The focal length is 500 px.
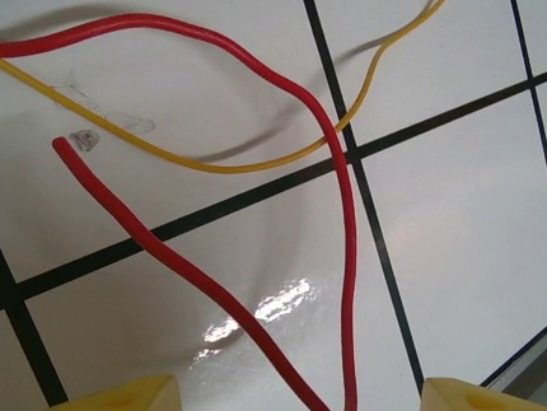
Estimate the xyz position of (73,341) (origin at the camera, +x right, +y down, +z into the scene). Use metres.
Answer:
(-0.045, 0.031, 0.114)

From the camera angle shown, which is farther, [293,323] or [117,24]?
[293,323]

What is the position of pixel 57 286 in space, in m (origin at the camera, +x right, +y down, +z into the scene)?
(-0.048, 0.018, 0.112)

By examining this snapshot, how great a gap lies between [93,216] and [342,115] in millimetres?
78

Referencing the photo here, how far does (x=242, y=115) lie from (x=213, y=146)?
0.01 m

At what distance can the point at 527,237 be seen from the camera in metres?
0.20

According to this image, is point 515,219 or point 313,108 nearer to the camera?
point 313,108

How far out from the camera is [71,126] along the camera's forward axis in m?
0.11

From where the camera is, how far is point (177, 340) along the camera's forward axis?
0.413 feet

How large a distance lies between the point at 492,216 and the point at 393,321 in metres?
0.06

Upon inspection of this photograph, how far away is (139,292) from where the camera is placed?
0.12 m

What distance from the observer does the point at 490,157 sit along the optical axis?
0.19 metres

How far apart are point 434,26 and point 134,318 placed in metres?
0.14

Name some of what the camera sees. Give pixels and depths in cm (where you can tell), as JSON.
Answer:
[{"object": "thin red cable", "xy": [350, 241]}, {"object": "counter", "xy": [473, 241], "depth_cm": 18.3}, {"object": "yellow cable", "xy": [270, 164]}]

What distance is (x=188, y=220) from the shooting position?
0.13 meters

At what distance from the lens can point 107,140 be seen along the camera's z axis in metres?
0.12

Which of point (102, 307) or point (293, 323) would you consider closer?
point (102, 307)

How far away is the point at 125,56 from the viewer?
0.396 ft
